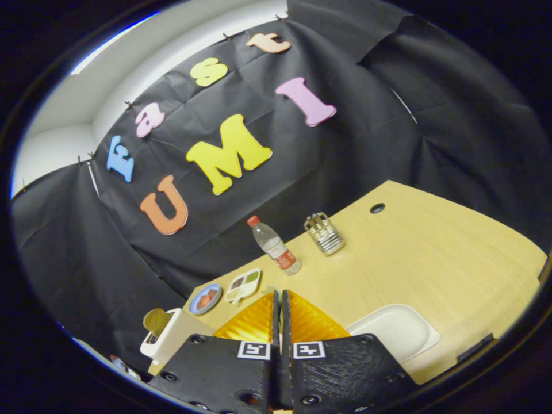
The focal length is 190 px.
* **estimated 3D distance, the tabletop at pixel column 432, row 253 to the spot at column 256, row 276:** 58.0 cm
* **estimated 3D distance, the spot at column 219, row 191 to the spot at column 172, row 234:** 40.9 cm
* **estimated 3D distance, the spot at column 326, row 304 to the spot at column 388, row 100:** 99.9 cm
